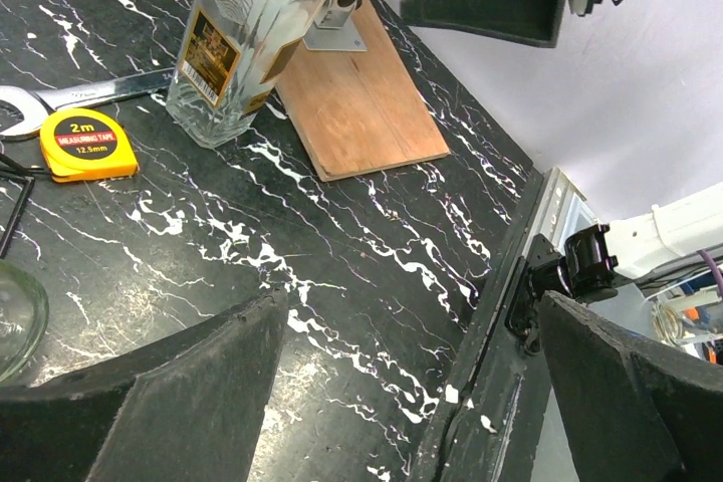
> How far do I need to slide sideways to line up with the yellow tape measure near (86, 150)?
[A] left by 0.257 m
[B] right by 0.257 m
[A]
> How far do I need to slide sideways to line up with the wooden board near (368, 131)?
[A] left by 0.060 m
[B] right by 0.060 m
[A]
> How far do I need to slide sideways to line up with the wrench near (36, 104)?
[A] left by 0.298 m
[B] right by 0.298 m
[A]
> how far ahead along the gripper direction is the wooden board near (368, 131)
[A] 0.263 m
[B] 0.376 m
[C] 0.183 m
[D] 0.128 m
[B]
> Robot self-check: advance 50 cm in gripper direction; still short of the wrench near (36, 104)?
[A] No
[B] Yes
[A]
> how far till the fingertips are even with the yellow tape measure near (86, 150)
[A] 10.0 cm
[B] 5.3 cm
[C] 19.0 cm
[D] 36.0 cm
[C]
